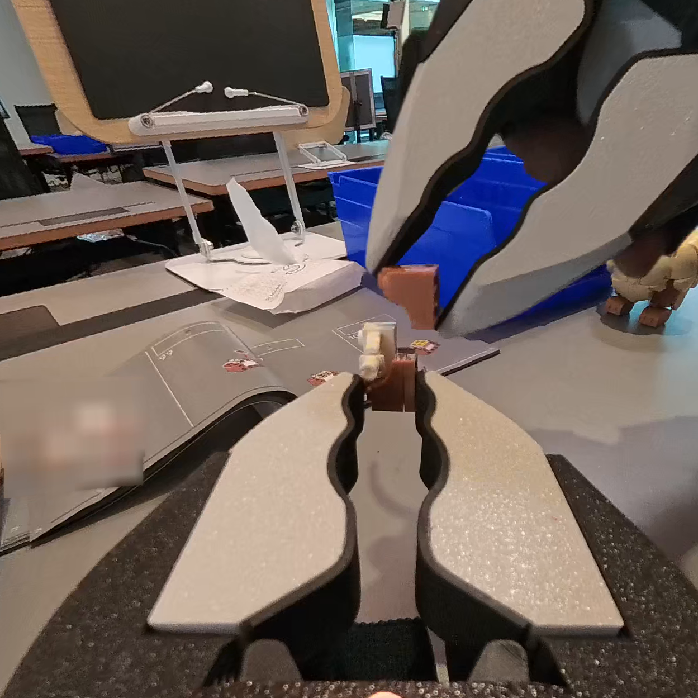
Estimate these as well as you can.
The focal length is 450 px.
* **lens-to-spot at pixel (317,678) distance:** 0.154 meters
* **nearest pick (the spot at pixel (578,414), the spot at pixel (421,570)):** the spot at pixel (421,570)
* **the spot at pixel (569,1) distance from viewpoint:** 0.121 meters
